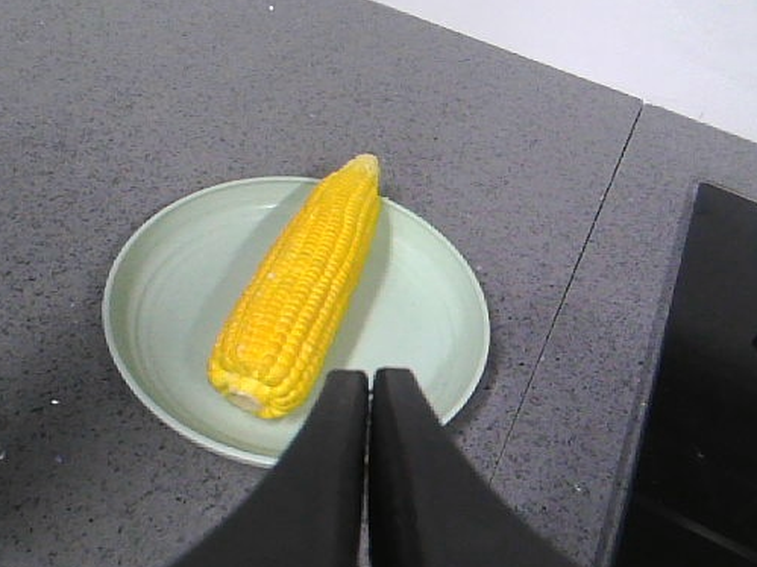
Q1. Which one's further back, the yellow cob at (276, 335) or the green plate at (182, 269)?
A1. green plate

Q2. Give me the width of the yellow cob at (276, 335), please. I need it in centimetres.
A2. 4.8

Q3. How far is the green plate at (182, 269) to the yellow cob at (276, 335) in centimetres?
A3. 9.5

